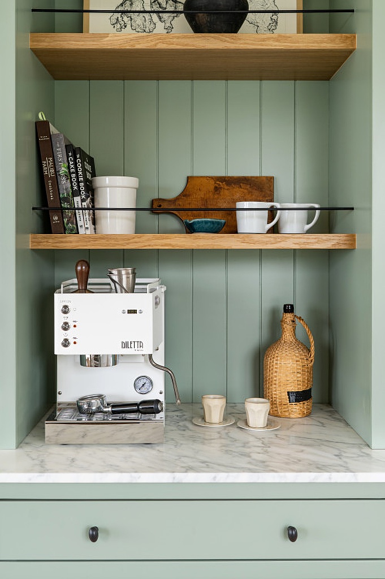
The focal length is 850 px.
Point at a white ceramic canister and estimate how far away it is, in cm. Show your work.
Position in the image: (115, 199)
Edges: (115, 176), (115, 233)
Apparent span = 233 - 176 = 57 px
Real span ≈ 13.7 cm
Distance = focal length · real span / apparent span = 850 · 13.7 / 57 = 204.3 cm
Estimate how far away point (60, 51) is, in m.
2.036
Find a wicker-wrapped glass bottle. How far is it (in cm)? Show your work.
Position in the image: (289, 370)
Edges: (288, 417), (290, 303)
Apparent span = √((290 - 288)² + (417 - 303)²) = 114 px
Real span ≈ 28.9 cm
Distance = focal length · real span / apparent span = 850 · 28.9 / 114 = 215.5 cm
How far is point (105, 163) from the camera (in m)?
2.299
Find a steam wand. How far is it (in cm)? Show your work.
Position in the image: (171, 375)
Edges: (150, 354), (180, 403)
Apparent span = √((180 - 150)² + (403 - 354)²) = 57 px
Real span ≈ 13.7 cm
Distance = focal length · real span / apparent span = 850 · 13.7 / 57 = 204.3 cm
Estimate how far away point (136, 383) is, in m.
2.062
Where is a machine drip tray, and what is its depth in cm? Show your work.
Position in the image: (103, 428)
Edges: (45, 428), (163, 429)
Apparent span = √((163 - 45)² + (429 - 428)²) = 118 px
Real span ≈ 27.1 cm
Distance = focal length · real span / apparent span = 850 · 27.1 / 118 = 195.2 cm
